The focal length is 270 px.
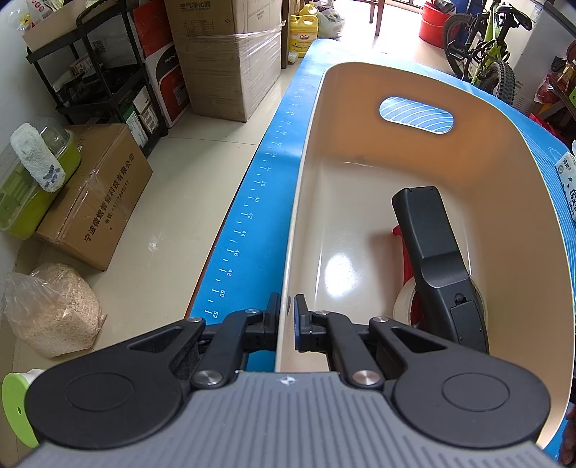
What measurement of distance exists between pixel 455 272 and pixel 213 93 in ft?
3.116

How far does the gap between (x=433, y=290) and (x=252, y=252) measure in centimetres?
15.6

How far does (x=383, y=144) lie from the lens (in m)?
0.262

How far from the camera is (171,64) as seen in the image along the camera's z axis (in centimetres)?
74.6

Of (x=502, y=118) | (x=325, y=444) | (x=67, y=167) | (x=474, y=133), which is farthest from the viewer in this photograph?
(x=67, y=167)

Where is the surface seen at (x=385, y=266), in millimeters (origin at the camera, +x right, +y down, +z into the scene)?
(87, 28, 234)

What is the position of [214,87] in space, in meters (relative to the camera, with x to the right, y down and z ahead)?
(-0.268, -0.523, 0.820)

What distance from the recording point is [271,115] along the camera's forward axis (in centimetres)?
97.1

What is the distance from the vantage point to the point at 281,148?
29.5cm

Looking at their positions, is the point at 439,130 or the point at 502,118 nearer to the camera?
the point at 502,118

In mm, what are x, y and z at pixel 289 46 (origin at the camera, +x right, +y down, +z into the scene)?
(0, -937, 1097)

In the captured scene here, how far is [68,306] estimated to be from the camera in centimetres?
49.9

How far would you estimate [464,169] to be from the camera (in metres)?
0.250

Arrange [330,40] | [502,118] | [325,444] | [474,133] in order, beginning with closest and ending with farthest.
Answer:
[325,444]
[502,118]
[474,133]
[330,40]

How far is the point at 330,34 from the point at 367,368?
5.709ft

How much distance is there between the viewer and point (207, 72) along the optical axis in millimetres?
758

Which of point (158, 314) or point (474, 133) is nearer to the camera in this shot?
point (474, 133)

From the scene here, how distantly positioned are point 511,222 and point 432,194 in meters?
0.092

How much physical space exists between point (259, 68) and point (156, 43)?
38.8 centimetres

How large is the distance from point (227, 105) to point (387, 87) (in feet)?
2.701

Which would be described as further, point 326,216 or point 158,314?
point 158,314

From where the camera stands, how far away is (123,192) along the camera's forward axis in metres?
0.696

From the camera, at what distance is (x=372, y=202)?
265mm
